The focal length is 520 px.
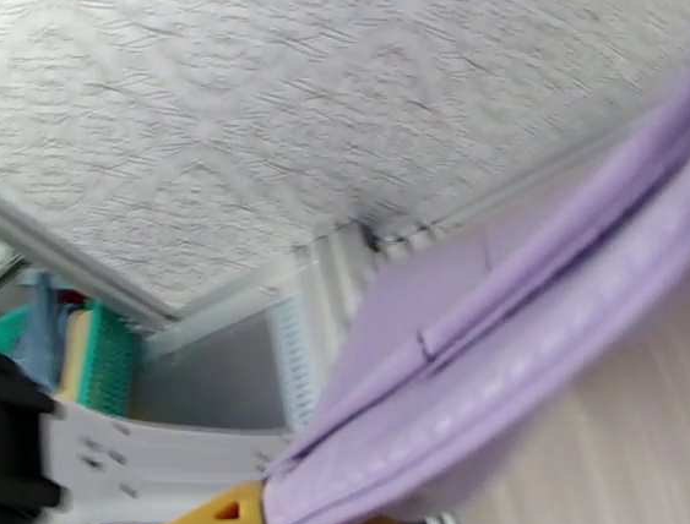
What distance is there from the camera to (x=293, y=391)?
54.7 centimetres

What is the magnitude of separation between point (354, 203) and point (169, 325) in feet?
1.00

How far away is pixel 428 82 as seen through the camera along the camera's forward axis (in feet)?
1.59

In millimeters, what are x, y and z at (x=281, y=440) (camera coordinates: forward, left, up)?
(306, 38, -110)

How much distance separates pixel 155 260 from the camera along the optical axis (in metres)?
0.60

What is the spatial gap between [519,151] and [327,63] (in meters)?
0.26

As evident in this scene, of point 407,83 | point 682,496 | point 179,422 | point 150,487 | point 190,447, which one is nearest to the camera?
point 150,487

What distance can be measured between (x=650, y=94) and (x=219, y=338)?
2.045 feet

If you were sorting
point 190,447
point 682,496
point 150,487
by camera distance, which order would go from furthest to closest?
1. point 682,496
2. point 190,447
3. point 150,487

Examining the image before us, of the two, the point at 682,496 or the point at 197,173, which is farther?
the point at 197,173

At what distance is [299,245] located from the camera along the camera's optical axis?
63.6cm

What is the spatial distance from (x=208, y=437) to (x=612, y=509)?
0.33 m

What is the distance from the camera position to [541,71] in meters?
0.49

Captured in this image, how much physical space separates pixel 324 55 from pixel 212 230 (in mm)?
247

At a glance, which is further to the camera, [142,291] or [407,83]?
[142,291]

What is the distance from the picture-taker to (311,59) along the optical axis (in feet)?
1.43

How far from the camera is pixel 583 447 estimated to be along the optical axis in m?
0.39

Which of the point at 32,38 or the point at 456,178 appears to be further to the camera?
the point at 456,178

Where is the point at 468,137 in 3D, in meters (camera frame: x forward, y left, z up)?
(0.550, -0.139, 0.136)

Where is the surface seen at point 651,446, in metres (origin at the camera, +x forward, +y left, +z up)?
(0.356, -0.268, -0.156)

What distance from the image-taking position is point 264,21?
393mm

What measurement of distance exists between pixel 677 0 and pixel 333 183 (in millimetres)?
480

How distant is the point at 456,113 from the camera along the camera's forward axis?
520mm
